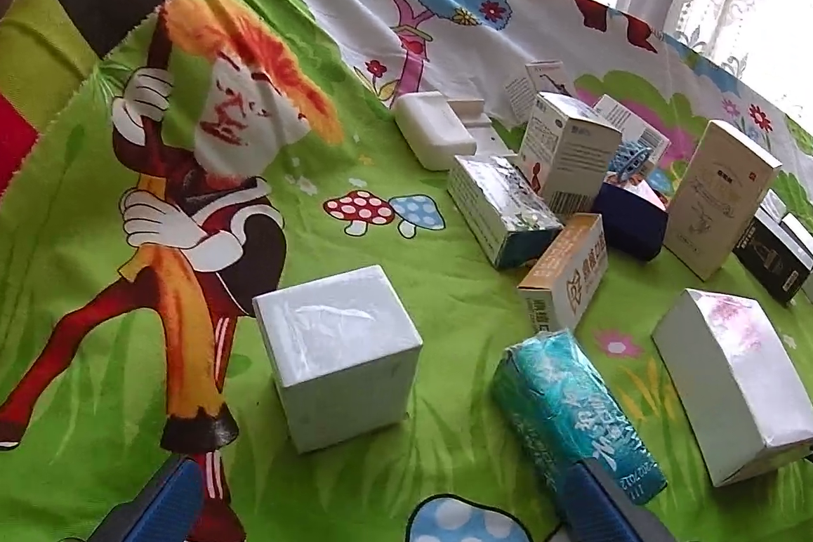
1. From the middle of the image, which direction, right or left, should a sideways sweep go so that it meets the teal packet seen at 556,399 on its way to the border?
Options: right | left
right
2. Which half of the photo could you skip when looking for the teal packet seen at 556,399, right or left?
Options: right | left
left
